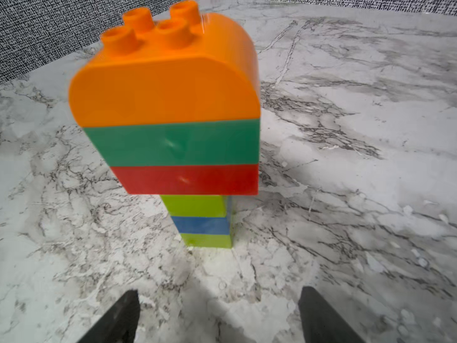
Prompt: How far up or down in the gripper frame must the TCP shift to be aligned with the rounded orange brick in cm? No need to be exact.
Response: up 8 cm

